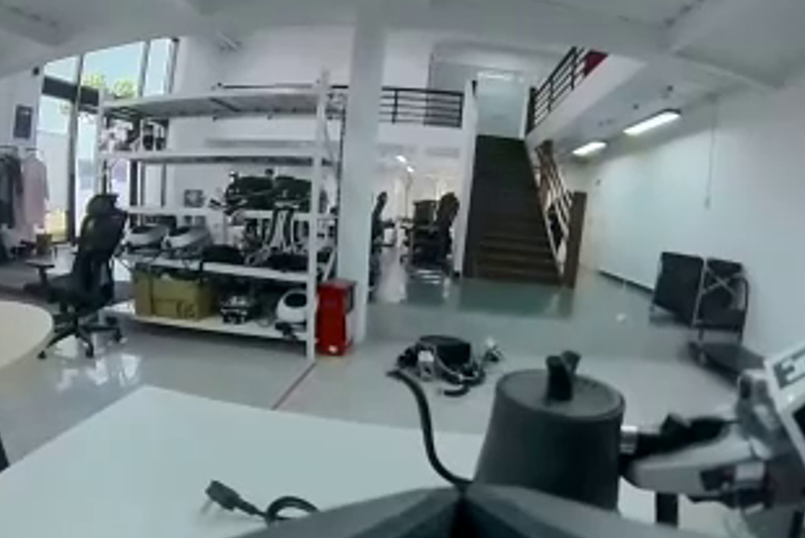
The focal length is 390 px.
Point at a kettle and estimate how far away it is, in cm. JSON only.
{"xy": [551, 430], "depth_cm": 24.0}
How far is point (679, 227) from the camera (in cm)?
438.0
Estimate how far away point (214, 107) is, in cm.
261.3
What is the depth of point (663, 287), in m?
3.875
